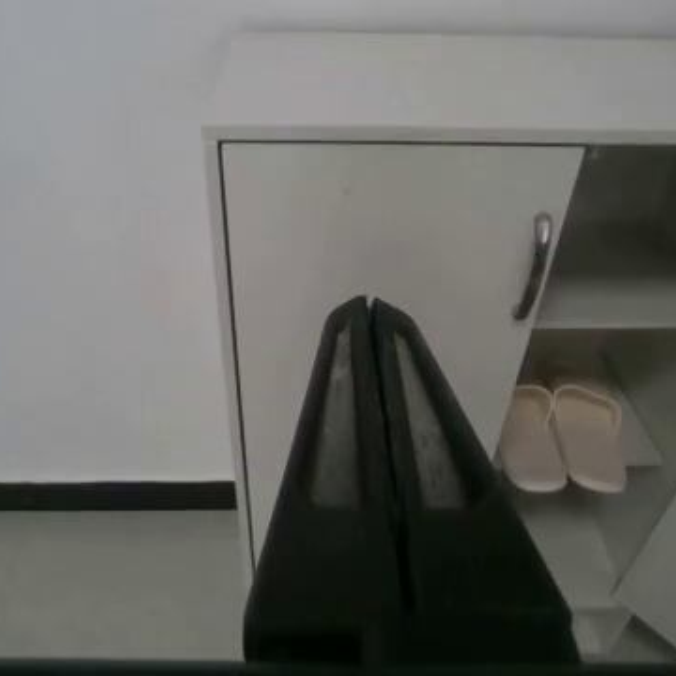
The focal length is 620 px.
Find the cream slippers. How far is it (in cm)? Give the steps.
Position in the image: (569, 430)
Opposite edges: (557, 442), (619, 435)
Span in pixels = sqrt((619 - 557)**2 + (442 - 435)**2) = 62 px
Physical span ~ 7.2 cm
Depth = focal length * physical span / span in pixels = 620 * 7.2 / 62 = 72.0 cm
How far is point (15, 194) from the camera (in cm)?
63.4
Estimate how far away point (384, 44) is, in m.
0.49
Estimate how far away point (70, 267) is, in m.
0.69
